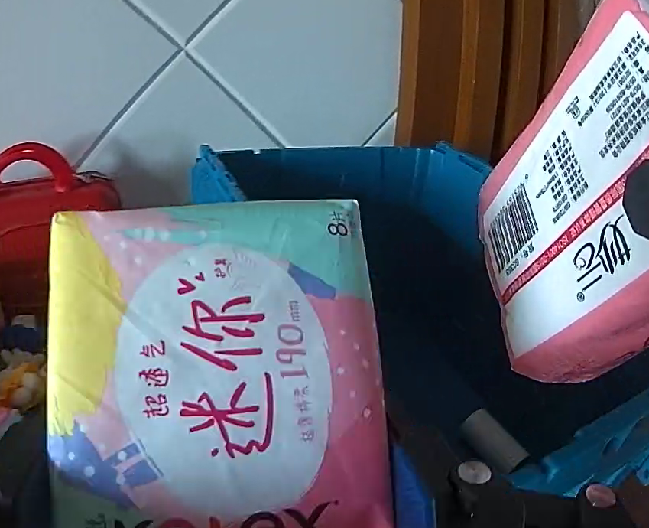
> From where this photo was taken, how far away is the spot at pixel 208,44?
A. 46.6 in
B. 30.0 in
B. 30.0 in
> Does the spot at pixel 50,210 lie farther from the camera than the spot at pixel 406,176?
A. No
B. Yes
A. No
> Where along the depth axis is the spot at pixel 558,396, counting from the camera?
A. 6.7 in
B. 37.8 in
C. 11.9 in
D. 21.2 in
D. 21.2 in
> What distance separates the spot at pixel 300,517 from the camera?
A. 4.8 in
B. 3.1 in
B. 3.1 in
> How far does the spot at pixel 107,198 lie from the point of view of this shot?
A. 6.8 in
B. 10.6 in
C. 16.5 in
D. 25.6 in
D. 25.6 in
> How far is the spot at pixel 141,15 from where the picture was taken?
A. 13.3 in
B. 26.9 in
B. 26.9 in
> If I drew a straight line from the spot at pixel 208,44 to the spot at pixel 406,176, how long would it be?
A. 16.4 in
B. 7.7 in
A. 16.4 in
